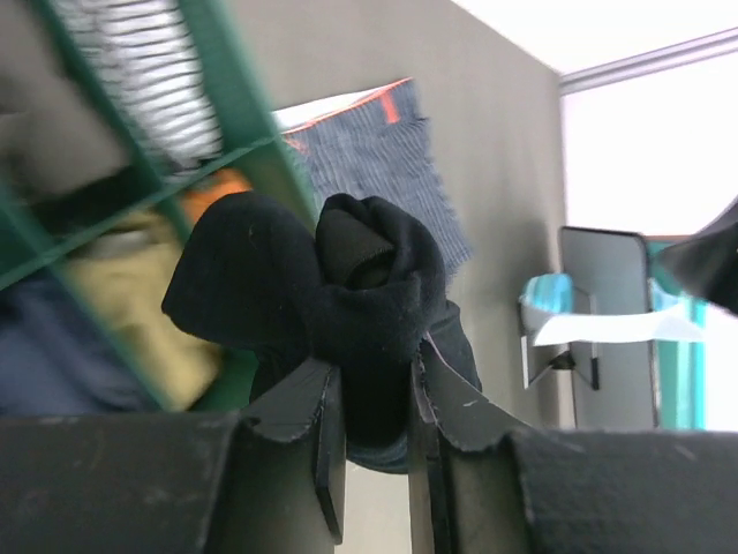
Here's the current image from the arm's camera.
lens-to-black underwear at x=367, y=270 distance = 0.11 m
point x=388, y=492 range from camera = 0.45 m
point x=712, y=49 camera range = 0.73 m
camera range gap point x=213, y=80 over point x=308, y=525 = 0.16 m
